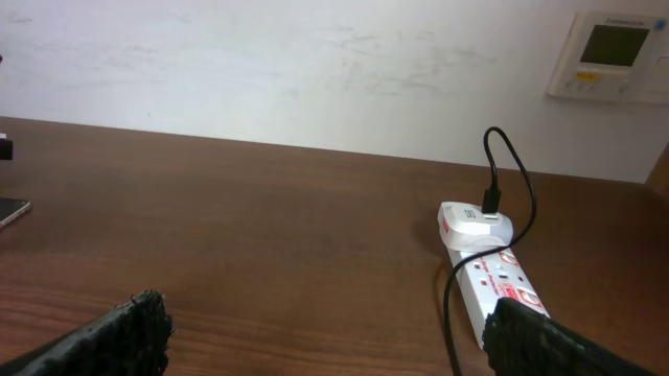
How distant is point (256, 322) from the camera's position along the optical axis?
0.289 metres

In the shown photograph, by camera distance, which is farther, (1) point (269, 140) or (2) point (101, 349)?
(1) point (269, 140)

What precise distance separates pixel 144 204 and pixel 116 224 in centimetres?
4.5

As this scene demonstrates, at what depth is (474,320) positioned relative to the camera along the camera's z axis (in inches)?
11.82

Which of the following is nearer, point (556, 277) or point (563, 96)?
point (556, 277)

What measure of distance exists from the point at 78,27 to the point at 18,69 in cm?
15.1

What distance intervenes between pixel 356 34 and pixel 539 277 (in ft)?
1.387

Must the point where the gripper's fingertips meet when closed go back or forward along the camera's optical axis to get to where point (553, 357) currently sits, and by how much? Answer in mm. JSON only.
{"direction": "back", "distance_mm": 26}

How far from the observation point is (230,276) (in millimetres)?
334

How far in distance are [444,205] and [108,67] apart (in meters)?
0.595

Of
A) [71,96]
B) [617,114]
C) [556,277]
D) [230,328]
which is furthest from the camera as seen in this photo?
[71,96]

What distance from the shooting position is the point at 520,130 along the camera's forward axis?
592mm

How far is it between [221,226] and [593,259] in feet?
1.484

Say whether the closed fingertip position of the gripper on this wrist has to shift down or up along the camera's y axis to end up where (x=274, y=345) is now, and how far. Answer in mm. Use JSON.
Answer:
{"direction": "down", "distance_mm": 93}

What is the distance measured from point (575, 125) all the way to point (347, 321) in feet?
1.794

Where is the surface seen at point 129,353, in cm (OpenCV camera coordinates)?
(-4.7, 3.9, 7.8)

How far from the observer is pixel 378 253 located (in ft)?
1.260

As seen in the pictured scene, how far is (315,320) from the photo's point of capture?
0.296 meters

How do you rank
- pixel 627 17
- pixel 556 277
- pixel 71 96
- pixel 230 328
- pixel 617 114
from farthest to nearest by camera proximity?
1. pixel 71 96
2. pixel 617 114
3. pixel 627 17
4. pixel 556 277
5. pixel 230 328

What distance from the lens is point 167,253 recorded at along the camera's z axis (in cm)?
35.3

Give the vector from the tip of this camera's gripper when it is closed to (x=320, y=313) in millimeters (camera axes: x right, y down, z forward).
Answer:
(-10, 79, 209)

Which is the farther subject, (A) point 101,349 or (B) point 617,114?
(B) point 617,114

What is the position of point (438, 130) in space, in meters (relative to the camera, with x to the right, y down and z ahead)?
(0.190, -0.101, 0.602)

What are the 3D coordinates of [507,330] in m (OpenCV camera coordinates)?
(0.045, 0.037, 0.086)

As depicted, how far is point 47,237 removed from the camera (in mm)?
359

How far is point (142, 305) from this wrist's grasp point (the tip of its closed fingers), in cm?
4.8

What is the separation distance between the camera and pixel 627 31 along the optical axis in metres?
0.498
